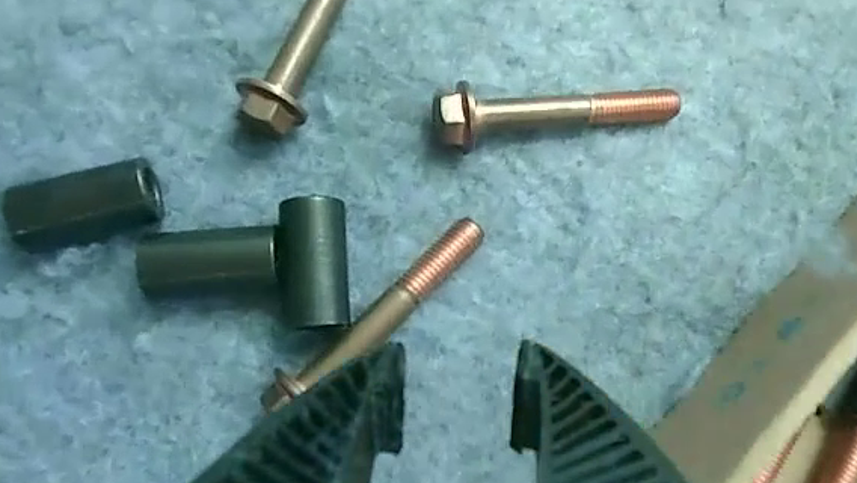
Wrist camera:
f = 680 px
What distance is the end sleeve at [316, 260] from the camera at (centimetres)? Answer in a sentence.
The estimated depth of the end sleeve at [316, 260] from the camera is 17.8 centimetres.
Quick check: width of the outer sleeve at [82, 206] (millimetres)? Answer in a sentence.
The true width of the outer sleeve at [82, 206] is 18 millimetres.
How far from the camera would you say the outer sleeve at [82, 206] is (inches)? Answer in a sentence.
The outer sleeve at [82, 206] is at a depth of 6.9 inches.
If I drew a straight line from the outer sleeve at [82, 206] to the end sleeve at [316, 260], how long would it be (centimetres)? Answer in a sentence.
The distance separating the outer sleeve at [82, 206] and the end sleeve at [316, 260] is roughly 6.0 centimetres.
